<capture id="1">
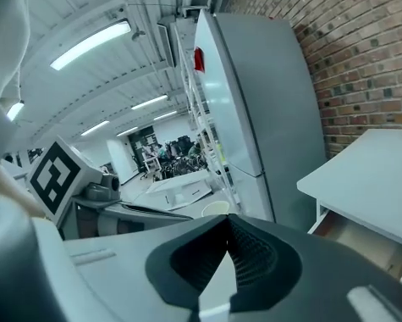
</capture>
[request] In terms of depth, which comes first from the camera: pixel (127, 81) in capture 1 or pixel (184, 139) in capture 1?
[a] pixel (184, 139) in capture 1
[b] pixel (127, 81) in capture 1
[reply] b
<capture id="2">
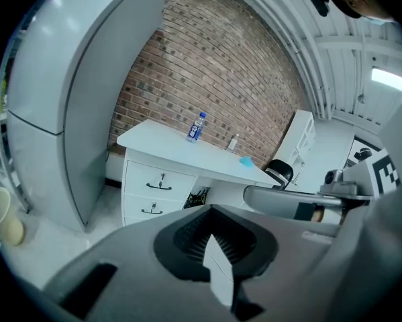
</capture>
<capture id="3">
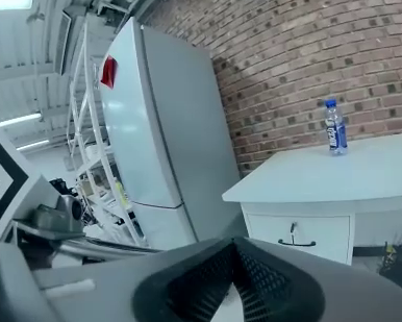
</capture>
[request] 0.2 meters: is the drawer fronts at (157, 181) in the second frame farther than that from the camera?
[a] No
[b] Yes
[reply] b
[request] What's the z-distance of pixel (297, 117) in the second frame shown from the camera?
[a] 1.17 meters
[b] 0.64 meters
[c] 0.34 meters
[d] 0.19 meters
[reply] a
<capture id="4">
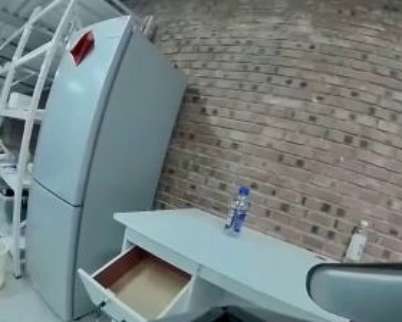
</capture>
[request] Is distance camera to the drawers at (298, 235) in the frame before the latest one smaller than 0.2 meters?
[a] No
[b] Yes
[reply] a
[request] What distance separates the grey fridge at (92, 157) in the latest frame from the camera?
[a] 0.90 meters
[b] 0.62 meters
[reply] a
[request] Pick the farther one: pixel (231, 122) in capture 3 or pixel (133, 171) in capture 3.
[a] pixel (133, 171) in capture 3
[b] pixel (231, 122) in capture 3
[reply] b
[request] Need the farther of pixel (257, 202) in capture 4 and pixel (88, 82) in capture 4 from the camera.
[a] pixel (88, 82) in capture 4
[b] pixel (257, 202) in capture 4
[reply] b
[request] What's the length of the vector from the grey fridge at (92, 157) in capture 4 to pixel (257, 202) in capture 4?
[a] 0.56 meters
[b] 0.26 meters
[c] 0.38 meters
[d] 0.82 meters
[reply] d
